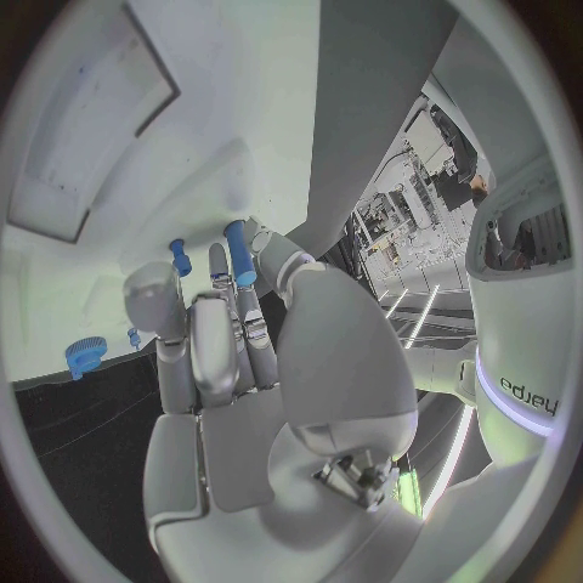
Query: For this image, determine the depth of the blue peg seen at (237,254). Give it in inches. Return JSON.
Result: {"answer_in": 4.6}
Query: which one is more distant the spot at pixel (350,140) or the spot at pixel (182,235)
Return JSON.
Result: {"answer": "spot at pixel (350,140)"}
Query: The spot at pixel (196,130): more than 4.3 inches from the lens or not? Return JSON.
Result: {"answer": false}
Query: Is distance camera to the spot at pixel (237,228) smaller than 7.5 inches? Return JSON.
Result: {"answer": true}
Query: What depth does the camera see the spot at pixel (423,380) at in inches? Return JSON.
Result: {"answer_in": 11.4}
